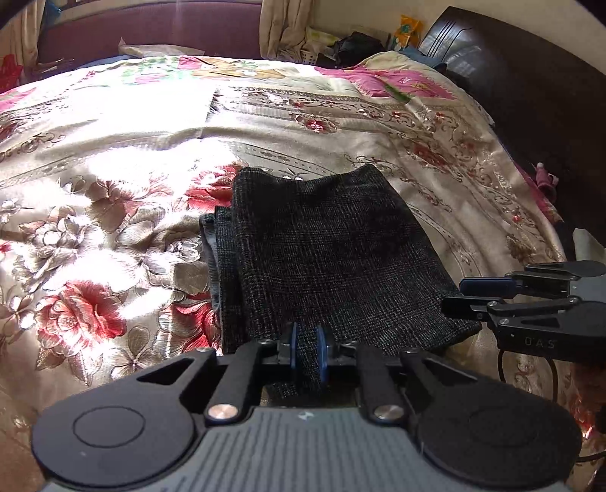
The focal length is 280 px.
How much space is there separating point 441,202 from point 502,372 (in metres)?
0.315

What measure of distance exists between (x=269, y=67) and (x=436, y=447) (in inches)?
39.13

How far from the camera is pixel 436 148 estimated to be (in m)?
0.595

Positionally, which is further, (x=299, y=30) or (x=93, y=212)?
(x=299, y=30)

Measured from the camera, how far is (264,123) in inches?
17.34

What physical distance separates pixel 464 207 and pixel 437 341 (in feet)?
1.159

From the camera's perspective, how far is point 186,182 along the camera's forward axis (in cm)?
28.9

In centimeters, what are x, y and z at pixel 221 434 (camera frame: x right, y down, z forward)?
(-1.9, 3.8, 5.3)

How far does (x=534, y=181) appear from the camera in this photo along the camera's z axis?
56.1cm

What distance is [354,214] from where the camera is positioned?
0.262 meters

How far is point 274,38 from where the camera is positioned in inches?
56.48

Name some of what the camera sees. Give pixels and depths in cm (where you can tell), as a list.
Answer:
- dark grey checked pants [325,249]: 23.0 cm
- dark wooden headboard [530,113]
- floral bedspread [113,159]: 28.5 cm

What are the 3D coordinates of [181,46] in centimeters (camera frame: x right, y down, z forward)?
(-79.4, -138.9, 127.0)

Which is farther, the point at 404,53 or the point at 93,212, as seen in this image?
the point at 404,53

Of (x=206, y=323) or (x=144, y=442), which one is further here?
(x=206, y=323)

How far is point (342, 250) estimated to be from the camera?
236 mm

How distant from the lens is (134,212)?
24.5 centimetres

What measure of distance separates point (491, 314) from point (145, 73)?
0.958 metres
